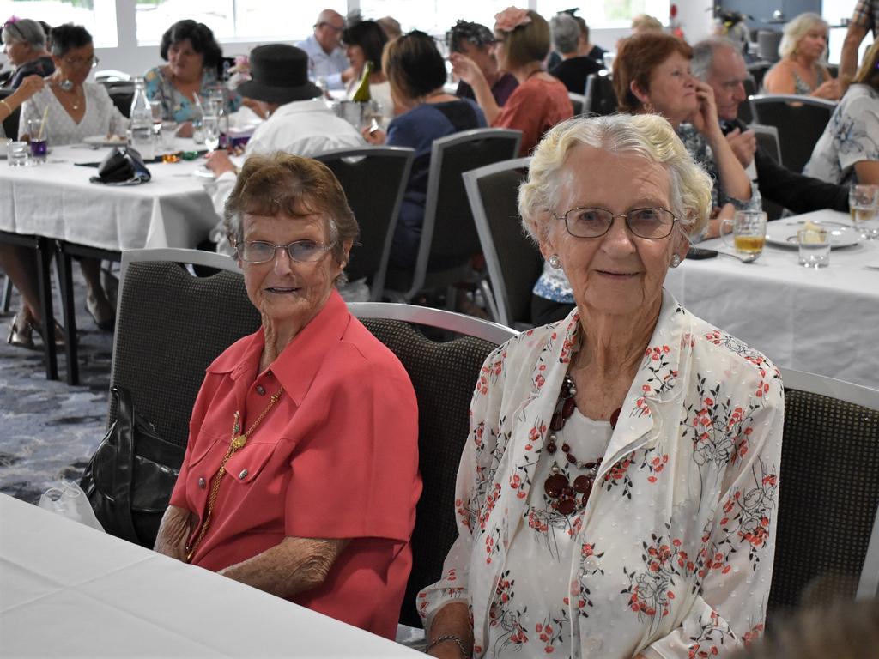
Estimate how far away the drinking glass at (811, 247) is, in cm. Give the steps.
Opposite edges: (813, 226), (813, 268)
True size ≈ 10.5 cm
Size in the image = 268 − 226 = 42 px
Focal length ≈ 1090 px
Depth = focal length × true size ÷ size in the image = 1090 × 10.5 ÷ 42 = 272.5 cm
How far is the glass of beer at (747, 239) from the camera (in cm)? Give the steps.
Opposite edges: (750, 210), (747, 262)
True size ≈ 12.9 cm
Size in the image = √((750 − 747)² + (262 − 210)²) = 52 px
Depth = focal length × true size ÷ size in the image = 1090 × 12.9 ÷ 52 = 270.4 cm
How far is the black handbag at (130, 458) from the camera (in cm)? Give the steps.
Opposite edges: (113, 387), (150, 548)
True size ≈ 29.2 cm
Size in the image = √((150 − 113)² + (548 − 387)²) = 165 px
Depth = focal length × true size ÷ size in the image = 1090 × 29.2 ÷ 165 = 192.9 cm
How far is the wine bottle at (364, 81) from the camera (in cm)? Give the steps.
Opposite edges: (370, 63), (354, 102)
True size ≈ 21.9 cm
Size in the image = √((370 − 354)² + (102 − 63)²) = 42 px
Depth = focal length × true size ÷ size in the image = 1090 × 21.9 ÷ 42 = 568.4 cm
